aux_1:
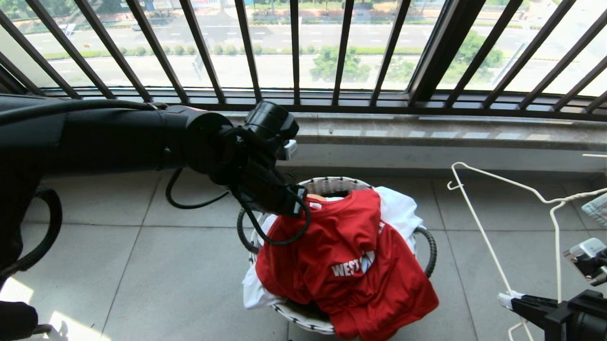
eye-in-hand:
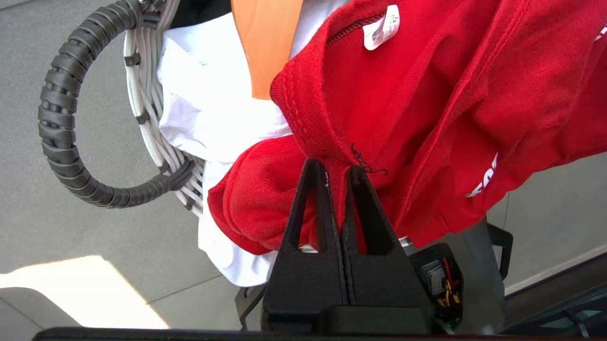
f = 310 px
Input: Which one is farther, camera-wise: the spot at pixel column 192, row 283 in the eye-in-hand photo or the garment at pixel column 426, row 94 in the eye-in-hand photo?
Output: Of the spot at pixel column 192, row 283 in the eye-in-hand photo and the garment at pixel column 426, row 94 in the eye-in-hand photo, the more remote from the camera is the spot at pixel column 192, row 283 in the eye-in-hand photo.
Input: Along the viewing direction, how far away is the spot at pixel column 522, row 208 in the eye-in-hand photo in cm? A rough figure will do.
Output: The depth of the spot at pixel column 522, row 208 in the eye-in-hand photo is 90 cm.
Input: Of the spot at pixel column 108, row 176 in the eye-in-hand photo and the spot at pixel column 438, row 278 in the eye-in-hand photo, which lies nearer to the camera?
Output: Comparing how far the spot at pixel column 108, row 176 in the eye-in-hand photo and the spot at pixel column 438, row 278 in the eye-in-hand photo are from the camera, the nearer is the spot at pixel column 108, row 176 in the eye-in-hand photo.
